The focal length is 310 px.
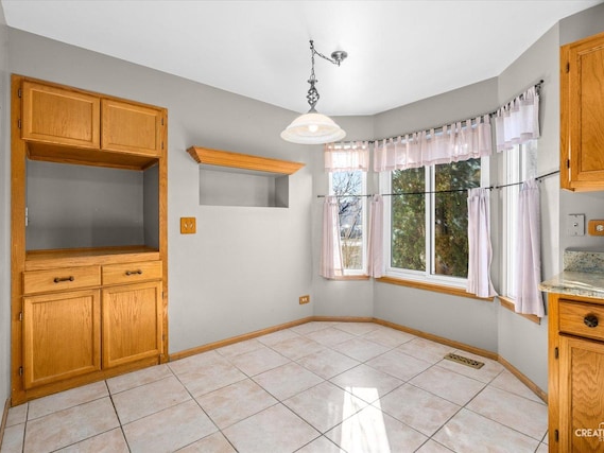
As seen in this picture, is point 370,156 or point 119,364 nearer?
point 119,364

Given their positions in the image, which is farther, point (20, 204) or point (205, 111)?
point (205, 111)

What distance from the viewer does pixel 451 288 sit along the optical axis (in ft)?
10.3

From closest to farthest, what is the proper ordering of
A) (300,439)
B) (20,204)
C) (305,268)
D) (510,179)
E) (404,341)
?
(300,439), (20,204), (510,179), (404,341), (305,268)

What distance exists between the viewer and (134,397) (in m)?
2.33

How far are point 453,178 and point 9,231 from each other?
3.79 meters

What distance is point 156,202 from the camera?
2.91m

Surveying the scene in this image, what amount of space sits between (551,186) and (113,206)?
371 cm

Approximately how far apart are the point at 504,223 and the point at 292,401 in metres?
2.37

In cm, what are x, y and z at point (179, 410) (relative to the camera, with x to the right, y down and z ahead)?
(-83, 126, 216)

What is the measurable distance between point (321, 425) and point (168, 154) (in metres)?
2.54

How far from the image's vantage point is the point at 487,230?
2.81m

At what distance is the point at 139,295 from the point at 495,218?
3287mm

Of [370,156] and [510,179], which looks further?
[370,156]

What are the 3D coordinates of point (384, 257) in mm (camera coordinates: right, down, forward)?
(1043, 384, 3813)

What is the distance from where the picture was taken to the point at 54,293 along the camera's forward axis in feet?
7.82

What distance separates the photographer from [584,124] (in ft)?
5.57

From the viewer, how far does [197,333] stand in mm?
3082

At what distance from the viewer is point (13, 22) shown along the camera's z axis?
2.24 metres

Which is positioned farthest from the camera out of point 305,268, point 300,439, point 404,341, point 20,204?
point 305,268

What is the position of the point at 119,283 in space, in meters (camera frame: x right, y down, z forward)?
(-1.51, 0.48, 2.64)

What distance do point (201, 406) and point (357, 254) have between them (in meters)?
2.47

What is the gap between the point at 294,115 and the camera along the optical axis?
3817 millimetres
